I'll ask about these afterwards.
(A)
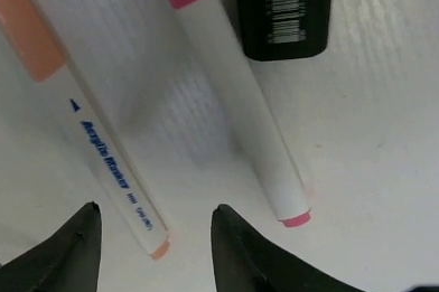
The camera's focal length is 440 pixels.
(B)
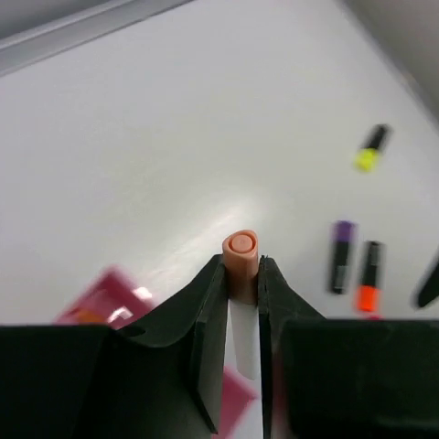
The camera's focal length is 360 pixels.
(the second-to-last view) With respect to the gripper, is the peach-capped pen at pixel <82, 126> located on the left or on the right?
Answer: left
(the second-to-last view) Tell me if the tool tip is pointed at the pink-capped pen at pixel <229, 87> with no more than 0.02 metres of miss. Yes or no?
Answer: No
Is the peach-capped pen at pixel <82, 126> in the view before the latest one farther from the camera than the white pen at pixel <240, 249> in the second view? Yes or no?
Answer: Yes
